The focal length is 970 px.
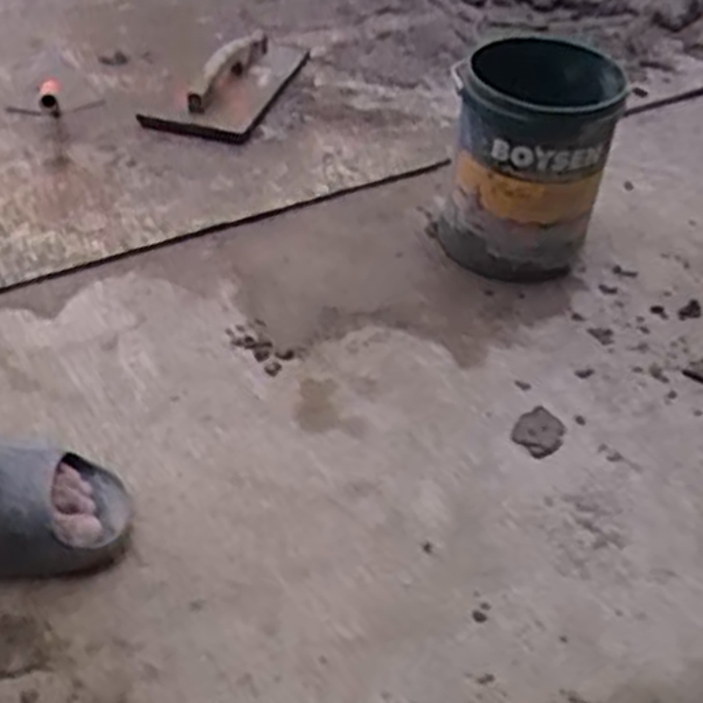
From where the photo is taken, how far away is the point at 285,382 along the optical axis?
95.4 centimetres

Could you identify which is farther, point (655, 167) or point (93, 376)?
point (655, 167)

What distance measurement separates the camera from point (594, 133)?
995 mm

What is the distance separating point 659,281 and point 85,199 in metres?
0.676

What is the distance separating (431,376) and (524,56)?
37.0 cm

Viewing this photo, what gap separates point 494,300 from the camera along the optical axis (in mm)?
1077

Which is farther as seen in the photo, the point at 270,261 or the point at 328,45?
the point at 328,45

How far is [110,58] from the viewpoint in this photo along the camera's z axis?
1431 mm

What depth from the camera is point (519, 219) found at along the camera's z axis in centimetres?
103.1

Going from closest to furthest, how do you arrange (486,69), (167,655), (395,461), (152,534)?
1. (167,655)
2. (152,534)
3. (395,461)
4. (486,69)

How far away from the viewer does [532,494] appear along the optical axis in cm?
85.3

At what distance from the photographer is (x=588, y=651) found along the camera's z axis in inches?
28.89

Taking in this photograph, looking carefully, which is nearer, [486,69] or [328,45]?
[486,69]

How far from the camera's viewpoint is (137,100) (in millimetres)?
1346

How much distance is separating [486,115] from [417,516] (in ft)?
1.381

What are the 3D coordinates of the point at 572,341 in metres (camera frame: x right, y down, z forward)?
(0.232, -0.010, 1.029)

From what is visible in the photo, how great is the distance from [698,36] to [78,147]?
3.278 feet

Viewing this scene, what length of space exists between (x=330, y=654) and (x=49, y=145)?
81.9cm

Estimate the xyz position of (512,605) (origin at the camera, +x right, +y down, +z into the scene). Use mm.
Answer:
(126, 199, 764)

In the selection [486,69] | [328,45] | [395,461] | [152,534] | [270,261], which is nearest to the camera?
[152,534]

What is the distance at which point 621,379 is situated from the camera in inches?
38.47

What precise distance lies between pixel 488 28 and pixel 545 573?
1058 mm

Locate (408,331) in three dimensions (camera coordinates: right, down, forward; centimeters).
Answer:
(5.9, -2.1, 102.4)
